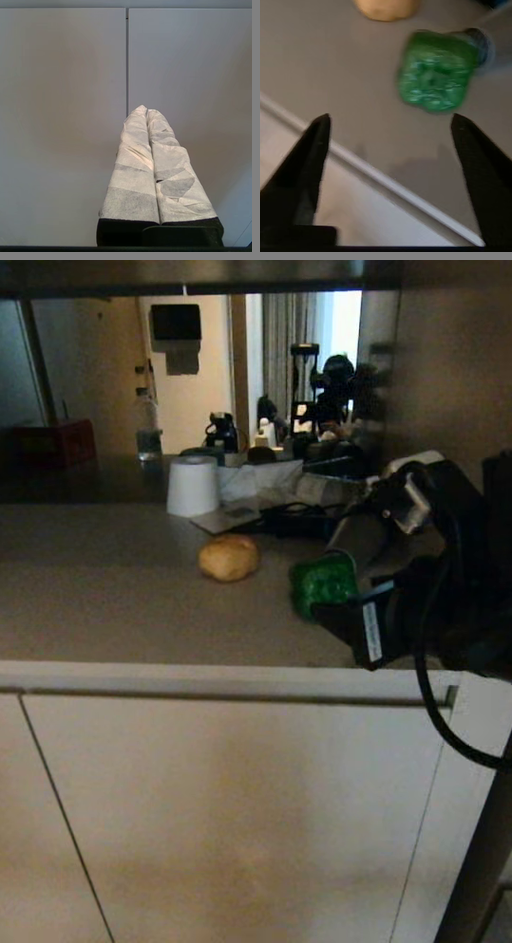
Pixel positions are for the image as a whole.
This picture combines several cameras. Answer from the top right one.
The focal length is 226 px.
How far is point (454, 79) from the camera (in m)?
0.216
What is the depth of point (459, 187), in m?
0.188
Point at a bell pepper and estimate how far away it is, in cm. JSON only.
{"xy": [435, 71], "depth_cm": 21.7}
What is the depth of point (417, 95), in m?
0.226
